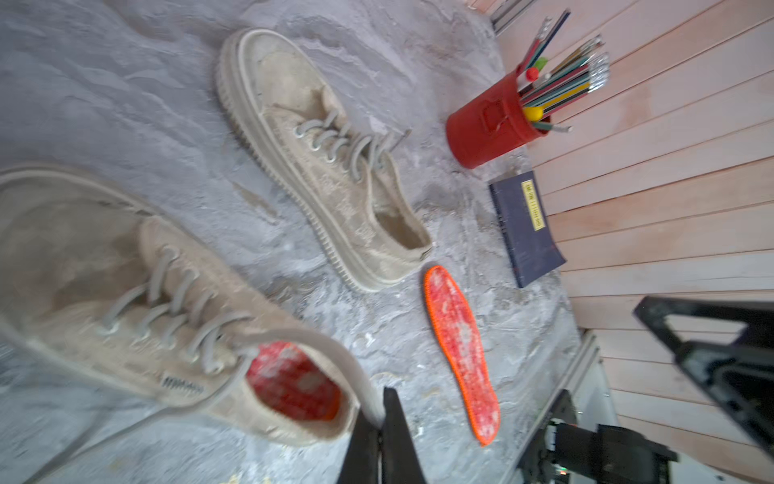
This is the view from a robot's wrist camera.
Input: How far must I push the gripper forward so the fingertips line up with the shoe at x=334, y=168? (Unit: meters) Leave out the unit.
Output: 0.170
Input: With depth held fixed, what translation aligns the gripper with the shoe at x=334, y=168? (Unit: meters)
Output: left: 0.038; up: 0.040
Input: In gripper-forward terms, how far away is the red-orange insole at x=450, y=311 from the tips? (Unit: meters) Leave out the unit.
Output: 0.222
